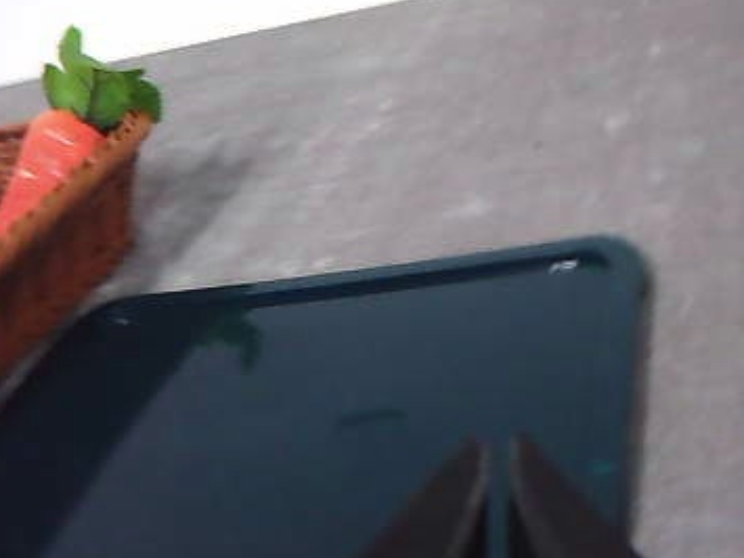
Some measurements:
Question: from the fingertips, is the flat black tray at (309, 433) under 51 cm away
Answer: yes

